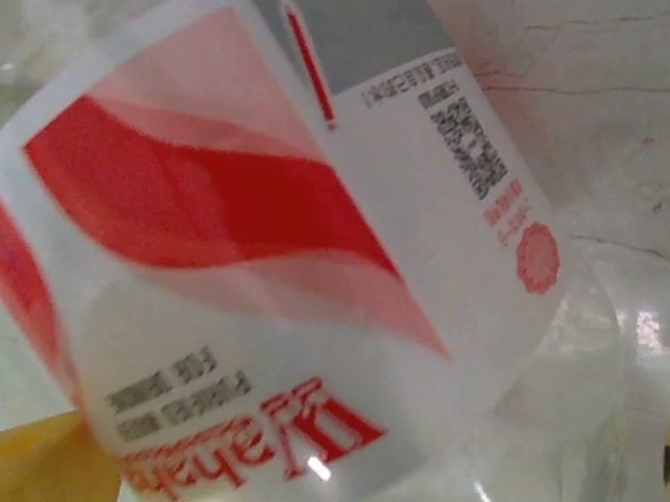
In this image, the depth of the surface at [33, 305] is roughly 68 millimetres.
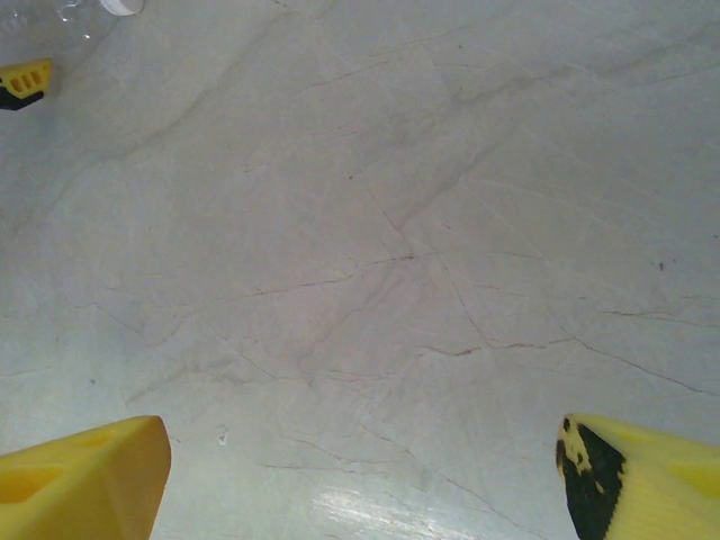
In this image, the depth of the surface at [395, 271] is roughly 228 millimetres.
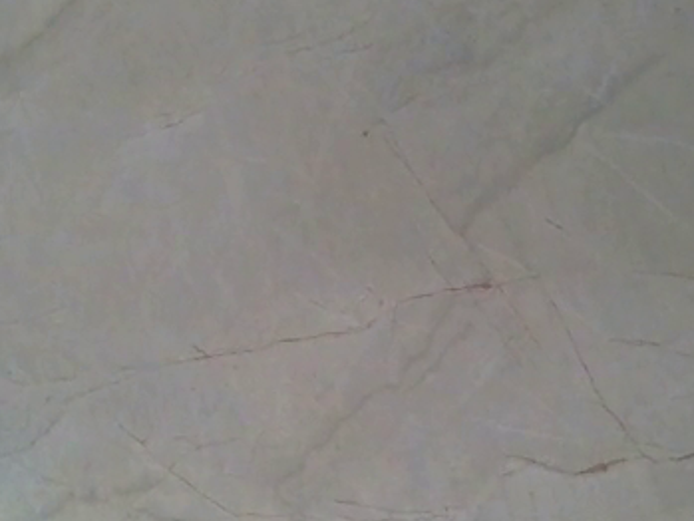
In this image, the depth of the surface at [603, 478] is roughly 184 millimetres.
